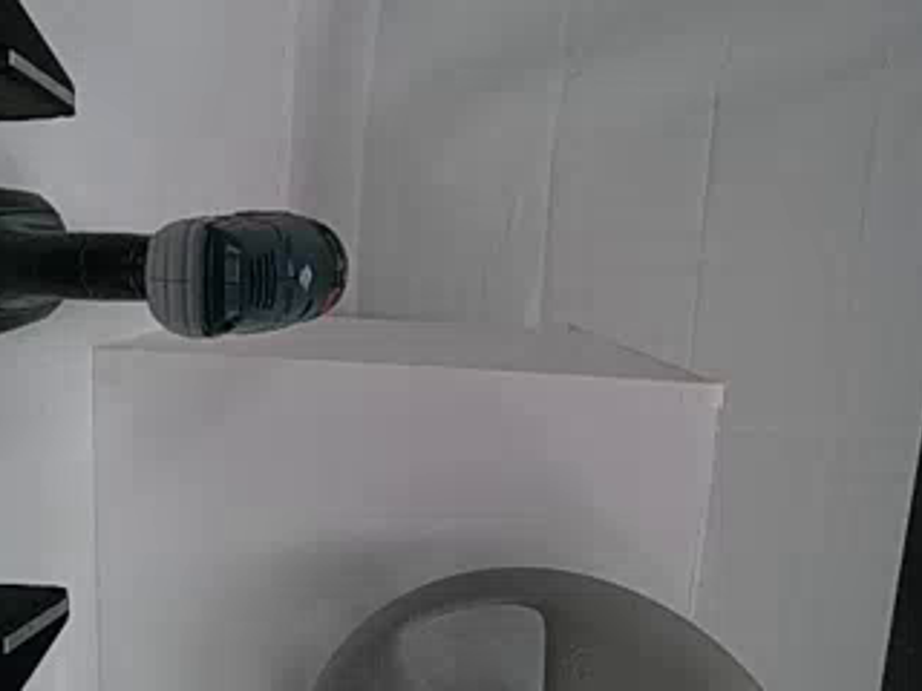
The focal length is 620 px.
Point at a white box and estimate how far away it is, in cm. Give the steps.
Position in the image: (341, 462)
Opposite edges: (99, 509), (707, 495)
Apparent size = sqrt((707 - 99)^2 + (509 - 495)^2) = 608 px
True size ≈ 39.8 cm
Depth = focal length * true size / apparent size = 620 * 39.8 / 608 = 40.6 cm
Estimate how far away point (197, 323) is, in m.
0.210
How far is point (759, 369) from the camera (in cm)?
94.6
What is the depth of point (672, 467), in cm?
38.9
